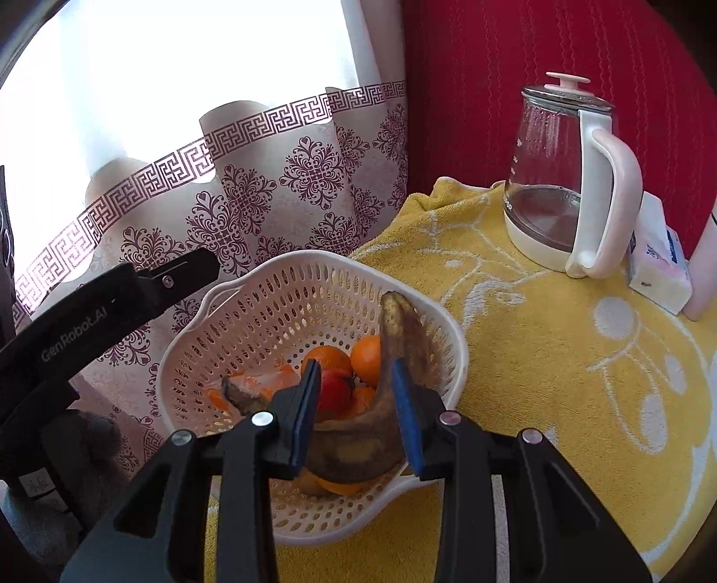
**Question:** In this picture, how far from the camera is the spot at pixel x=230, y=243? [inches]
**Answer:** It's 14.3 in away.

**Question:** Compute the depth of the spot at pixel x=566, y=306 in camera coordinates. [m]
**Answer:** 0.206 m, roughly.

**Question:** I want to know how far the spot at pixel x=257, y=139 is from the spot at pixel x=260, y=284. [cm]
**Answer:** I'd say 36.2 cm.

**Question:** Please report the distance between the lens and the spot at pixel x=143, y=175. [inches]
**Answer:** Estimated at 10.9 in.

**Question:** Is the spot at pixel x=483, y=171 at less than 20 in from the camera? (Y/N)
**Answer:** N

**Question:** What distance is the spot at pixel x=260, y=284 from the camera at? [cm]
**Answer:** Around 20.2 cm.

